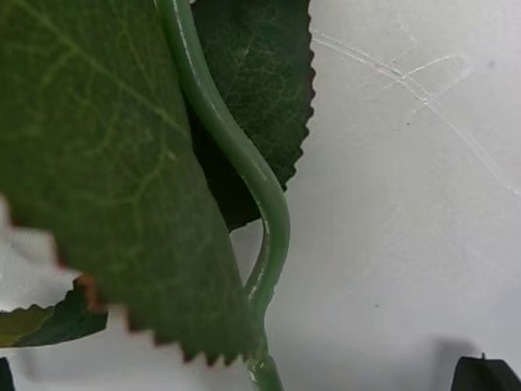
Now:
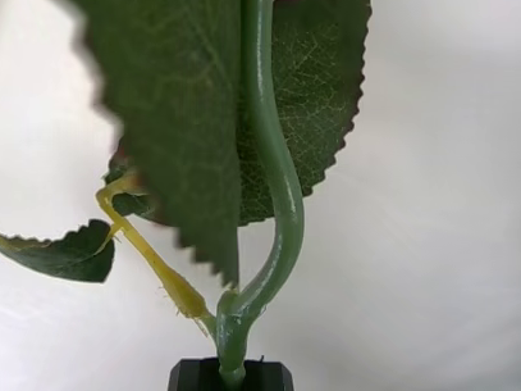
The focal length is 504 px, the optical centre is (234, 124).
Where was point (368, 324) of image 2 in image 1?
[393, 355]
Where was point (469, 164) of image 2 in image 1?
out of view
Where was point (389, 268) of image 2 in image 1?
[458, 272]
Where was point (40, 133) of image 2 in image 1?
out of view
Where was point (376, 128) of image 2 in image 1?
out of view
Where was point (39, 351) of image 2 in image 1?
out of view
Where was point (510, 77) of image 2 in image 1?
out of view
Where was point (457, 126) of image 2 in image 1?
out of view
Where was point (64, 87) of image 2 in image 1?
out of view
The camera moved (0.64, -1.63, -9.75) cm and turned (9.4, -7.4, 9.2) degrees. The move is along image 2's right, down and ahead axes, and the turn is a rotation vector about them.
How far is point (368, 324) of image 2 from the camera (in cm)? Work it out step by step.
Match in image 1: (393, 355)
Lens distortion: small
With the camera's turn undone = (393, 355) rotated by (-9.4, 7.4, -9.2) degrees = (536, 442)
Disparity in x = 536 - 368 = 168 px
Pixels from centre = 536 - 234 = 302 px
Depth = (focal length · move right - pixels from centre · move ahead) / disparity = (504 · 0.64 - 302 · (-9.75)) / 168 = (322.56 - (-2944.5)) / 168 = 3267.06 / 168 = 19.4 cm
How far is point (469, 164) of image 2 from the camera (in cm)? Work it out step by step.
Match in image 1: out of view, so can't triangulate
Depth by eye ≈ 17.9 cm
